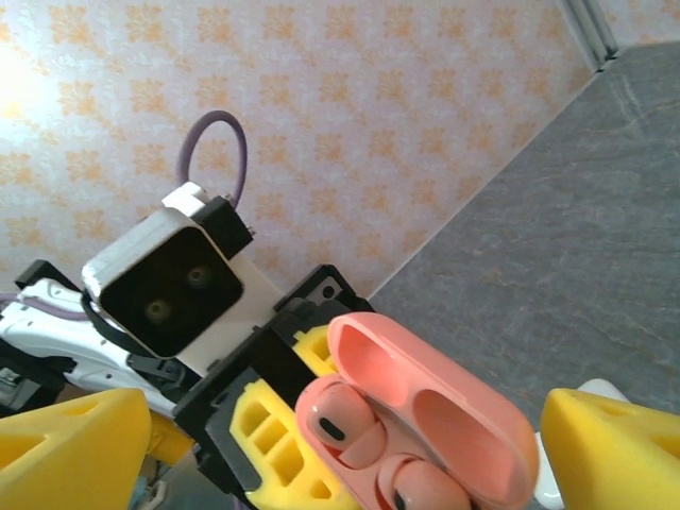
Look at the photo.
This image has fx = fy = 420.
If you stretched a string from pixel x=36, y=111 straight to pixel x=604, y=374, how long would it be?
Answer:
roughly 76.8 cm
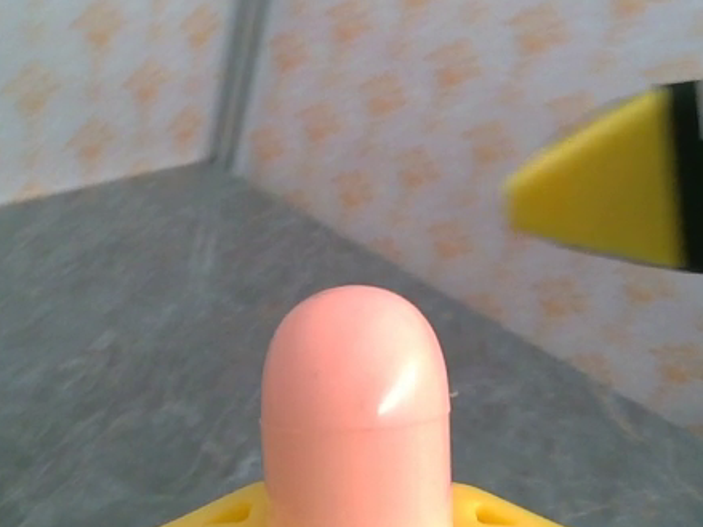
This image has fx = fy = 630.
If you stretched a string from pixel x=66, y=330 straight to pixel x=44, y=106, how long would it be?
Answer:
roughly 26.8 cm
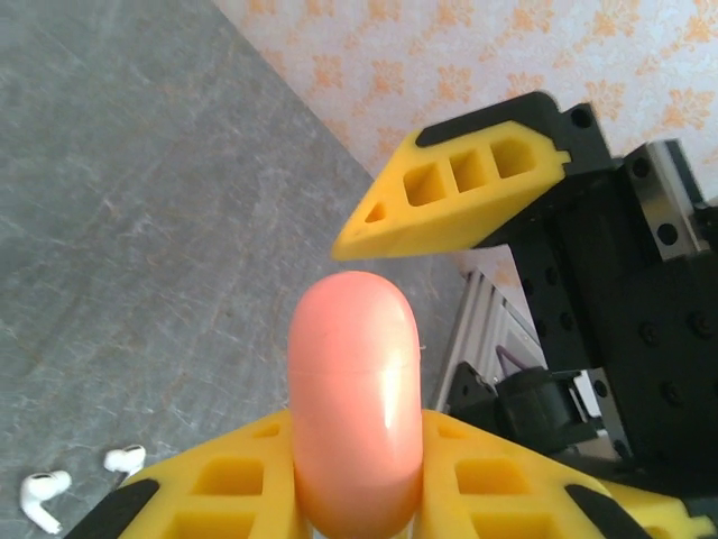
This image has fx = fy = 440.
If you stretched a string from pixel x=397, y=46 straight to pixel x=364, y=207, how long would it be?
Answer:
roughly 56.8 cm
